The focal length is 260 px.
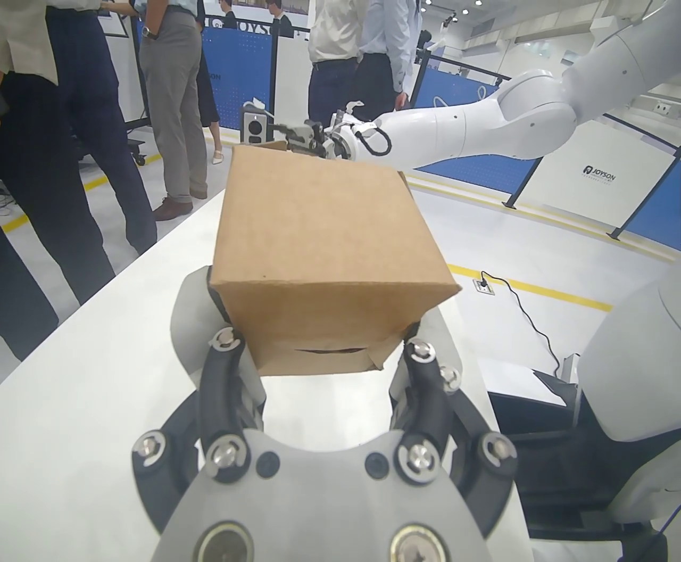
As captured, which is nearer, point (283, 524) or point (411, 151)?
point (283, 524)

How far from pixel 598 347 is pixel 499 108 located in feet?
1.31

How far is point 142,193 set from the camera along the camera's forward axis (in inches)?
44.69

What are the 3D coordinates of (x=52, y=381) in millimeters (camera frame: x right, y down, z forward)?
(-302, 106, 257)

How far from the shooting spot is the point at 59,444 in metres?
0.22

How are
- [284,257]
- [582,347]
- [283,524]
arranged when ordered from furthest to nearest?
[582,347]
[284,257]
[283,524]

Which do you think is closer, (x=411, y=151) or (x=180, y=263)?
(x=411, y=151)

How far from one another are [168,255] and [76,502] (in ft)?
1.17

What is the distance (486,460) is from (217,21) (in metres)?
3.59

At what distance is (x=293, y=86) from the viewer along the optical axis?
254.1cm

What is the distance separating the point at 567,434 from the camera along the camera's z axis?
57.7 cm

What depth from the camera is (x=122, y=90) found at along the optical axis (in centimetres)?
246.4

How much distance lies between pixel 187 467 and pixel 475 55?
557.5 centimetres

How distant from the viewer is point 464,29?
3.85 m

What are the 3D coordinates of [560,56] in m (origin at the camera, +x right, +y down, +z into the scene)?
(3.196, -3.120, 3.032)

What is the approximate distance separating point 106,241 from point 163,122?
73.3cm

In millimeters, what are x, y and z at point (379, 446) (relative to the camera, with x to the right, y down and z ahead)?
(13, 39, 61)

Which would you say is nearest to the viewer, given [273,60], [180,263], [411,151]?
[411,151]

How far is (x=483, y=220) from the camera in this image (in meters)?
2.50

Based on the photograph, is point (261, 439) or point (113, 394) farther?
point (113, 394)

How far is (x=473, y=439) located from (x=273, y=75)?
3310 millimetres

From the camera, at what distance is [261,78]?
8.277 ft

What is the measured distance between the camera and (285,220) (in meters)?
0.09
